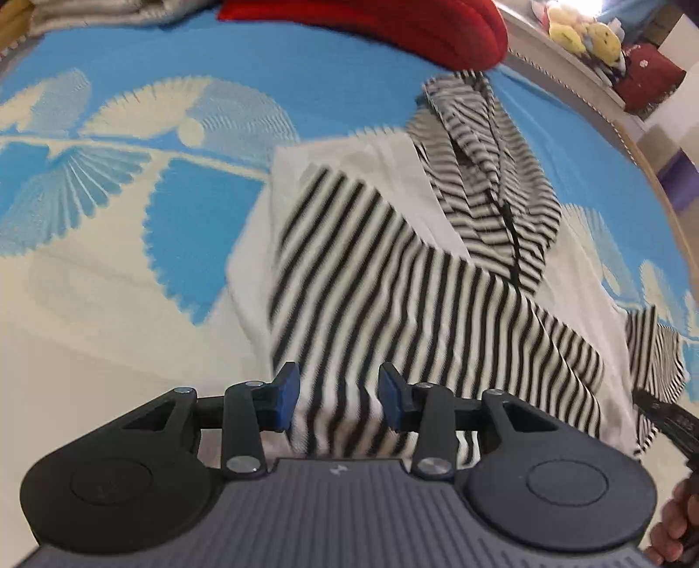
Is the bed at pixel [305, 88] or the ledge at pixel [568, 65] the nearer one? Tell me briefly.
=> The bed, by the look of it.
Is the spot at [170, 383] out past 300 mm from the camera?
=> no
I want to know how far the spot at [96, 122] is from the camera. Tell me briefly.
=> 265 mm from the camera.
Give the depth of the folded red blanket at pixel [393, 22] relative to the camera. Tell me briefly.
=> Estimated at 444 mm.
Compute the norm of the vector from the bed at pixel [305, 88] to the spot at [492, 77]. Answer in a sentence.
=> I get 497 mm.
